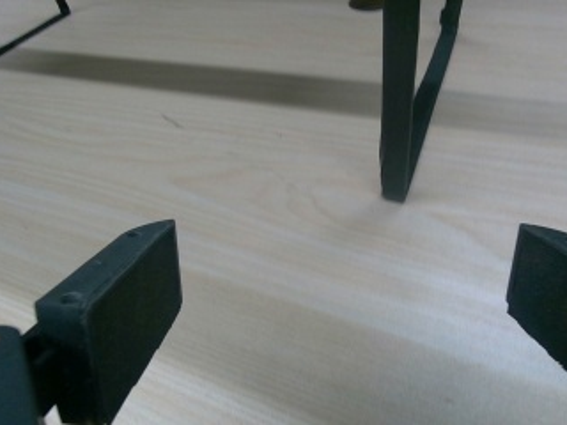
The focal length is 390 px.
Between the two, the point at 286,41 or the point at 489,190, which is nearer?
the point at 489,190

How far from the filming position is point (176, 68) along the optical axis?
1.040ft

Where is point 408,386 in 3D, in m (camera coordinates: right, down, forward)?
(0.045, 0.063, 0.137)

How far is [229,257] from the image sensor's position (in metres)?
0.185

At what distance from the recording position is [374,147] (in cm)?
21.4

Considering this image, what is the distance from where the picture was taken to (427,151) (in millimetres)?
205

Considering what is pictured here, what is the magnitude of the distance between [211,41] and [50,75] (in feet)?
0.475

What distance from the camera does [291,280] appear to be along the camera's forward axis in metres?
0.172

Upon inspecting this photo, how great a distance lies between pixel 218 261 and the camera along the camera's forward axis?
0.605 ft

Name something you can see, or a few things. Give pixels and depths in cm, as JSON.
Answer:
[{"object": "shelf leg", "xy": [399, 107], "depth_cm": 14.1}]

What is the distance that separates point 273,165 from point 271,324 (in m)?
0.094

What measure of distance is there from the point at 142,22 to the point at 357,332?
1.258 ft

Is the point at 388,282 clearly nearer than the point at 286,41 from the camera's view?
Yes

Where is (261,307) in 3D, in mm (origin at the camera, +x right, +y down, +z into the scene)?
(-9, 41, 167)

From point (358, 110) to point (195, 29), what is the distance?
8.17 inches

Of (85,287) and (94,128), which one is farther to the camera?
(94,128)

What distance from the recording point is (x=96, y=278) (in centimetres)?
6.9

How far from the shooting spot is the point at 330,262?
0.569 feet
